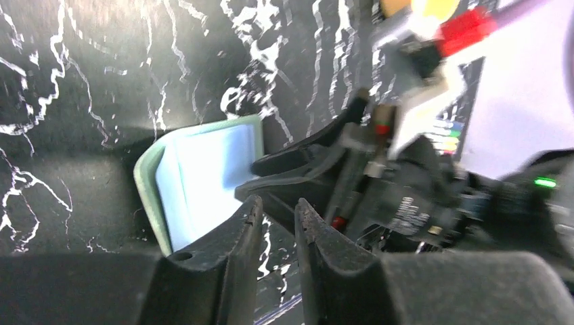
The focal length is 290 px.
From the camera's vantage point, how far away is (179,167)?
0.753 ft

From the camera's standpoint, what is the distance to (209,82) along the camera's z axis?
230mm

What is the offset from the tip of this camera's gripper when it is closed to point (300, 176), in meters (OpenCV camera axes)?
(0.015, -0.010, 0.047)

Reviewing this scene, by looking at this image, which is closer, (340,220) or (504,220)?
(504,220)

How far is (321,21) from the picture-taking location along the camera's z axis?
0.280 m

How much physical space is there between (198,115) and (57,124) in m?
0.092

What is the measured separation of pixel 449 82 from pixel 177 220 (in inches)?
8.35

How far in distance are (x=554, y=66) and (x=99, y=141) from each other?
67.0cm

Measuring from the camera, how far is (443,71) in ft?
0.464

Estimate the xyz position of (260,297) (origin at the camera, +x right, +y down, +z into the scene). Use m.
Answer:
(-0.025, 0.159, 0.351)

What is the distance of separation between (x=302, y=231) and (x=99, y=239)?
0.188 m

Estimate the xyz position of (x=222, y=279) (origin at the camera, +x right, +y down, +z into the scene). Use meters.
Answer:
(-0.010, 0.019, 0.048)

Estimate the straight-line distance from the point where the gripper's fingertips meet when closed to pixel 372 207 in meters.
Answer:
0.066

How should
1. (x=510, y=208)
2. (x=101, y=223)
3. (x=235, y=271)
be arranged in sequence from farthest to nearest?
(x=101, y=223)
(x=510, y=208)
(x=235, y=271)

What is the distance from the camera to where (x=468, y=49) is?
13.0 centimetres

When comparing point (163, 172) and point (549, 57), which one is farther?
point (549, 57)

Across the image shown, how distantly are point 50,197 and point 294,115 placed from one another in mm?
208

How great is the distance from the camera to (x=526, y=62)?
0.514 m

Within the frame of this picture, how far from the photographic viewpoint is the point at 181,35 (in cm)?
20.7

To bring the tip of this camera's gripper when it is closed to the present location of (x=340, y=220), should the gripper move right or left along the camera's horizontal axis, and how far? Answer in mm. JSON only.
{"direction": "right", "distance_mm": 41}

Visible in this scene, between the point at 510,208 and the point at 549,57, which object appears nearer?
the point at 510,208

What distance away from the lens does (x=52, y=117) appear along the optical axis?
17.6 centimetres

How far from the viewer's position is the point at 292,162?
0.810 feet

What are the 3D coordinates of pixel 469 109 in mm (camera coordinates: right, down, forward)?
(369, -110, 570)

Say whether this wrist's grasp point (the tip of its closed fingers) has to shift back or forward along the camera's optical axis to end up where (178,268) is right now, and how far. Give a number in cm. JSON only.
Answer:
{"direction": "back", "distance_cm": 11.2}

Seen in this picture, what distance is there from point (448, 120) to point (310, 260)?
1.799ft

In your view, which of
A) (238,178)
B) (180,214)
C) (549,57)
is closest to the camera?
(180,214)
